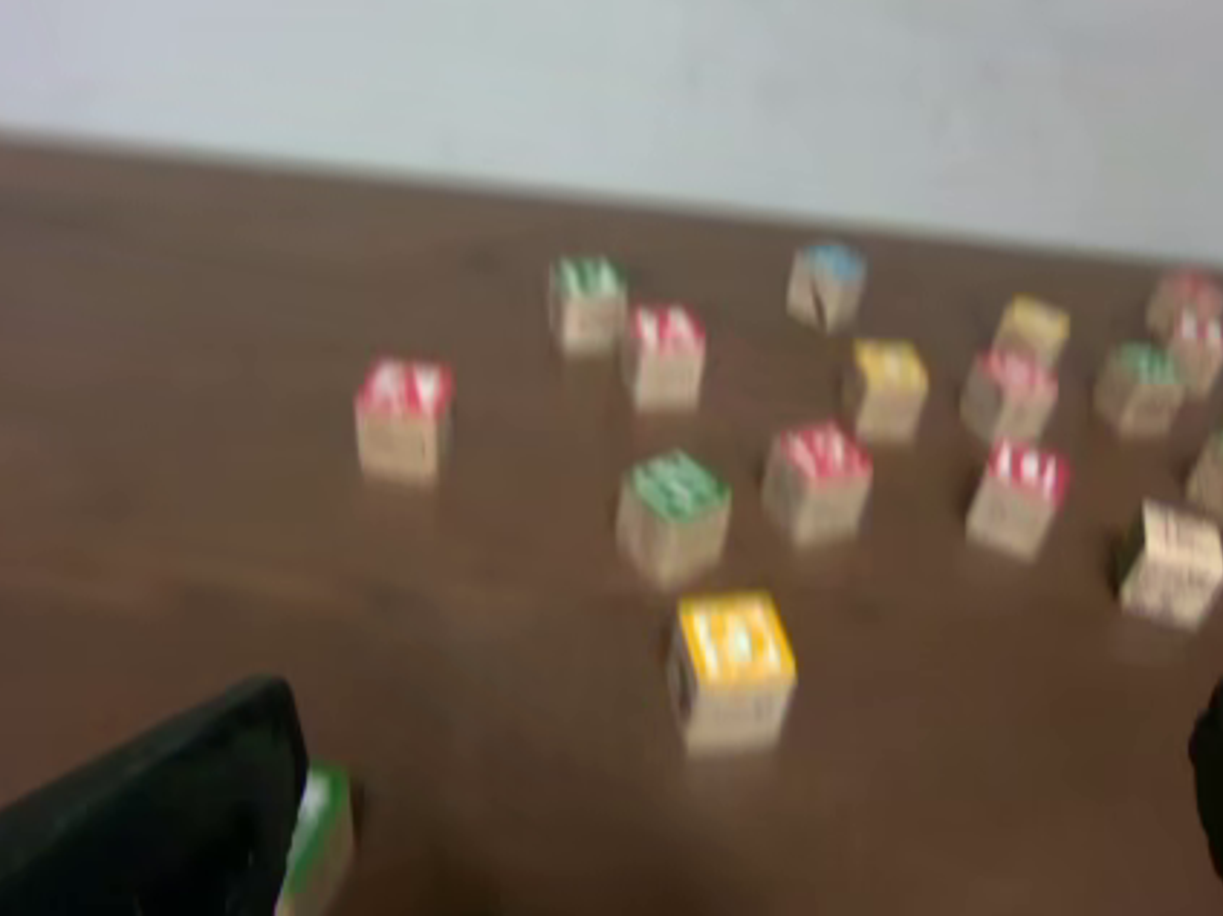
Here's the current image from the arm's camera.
[request] If the camera photo were rotated 180 degrees, which side of the green-faced cube seen at <672, 495> would the red-lettered cube seen at <403, 400> appear on: left or right?
[1] left
[2] right
[reply] 2
[request] If a cursor that belongs on the green-faced cube seen at <672, 495> sat on the red-lettered cube seen at <403, 400> instead, which way would it be off, right or left?
[1] right
[2] left
[reply] 2
